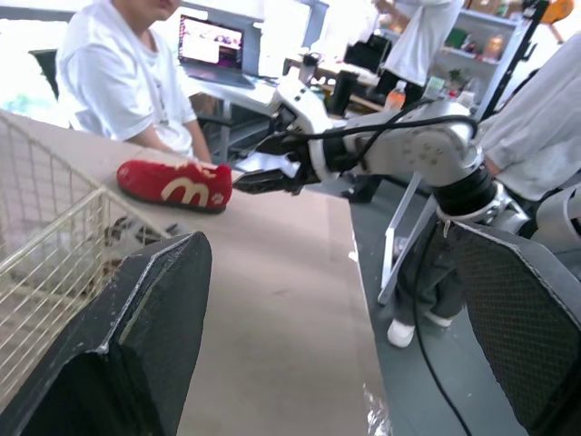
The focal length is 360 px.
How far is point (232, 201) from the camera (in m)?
0.570
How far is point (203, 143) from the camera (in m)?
1.232
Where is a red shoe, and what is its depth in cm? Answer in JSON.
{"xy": [191, 186], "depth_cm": 49.1}
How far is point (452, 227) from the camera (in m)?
0.100
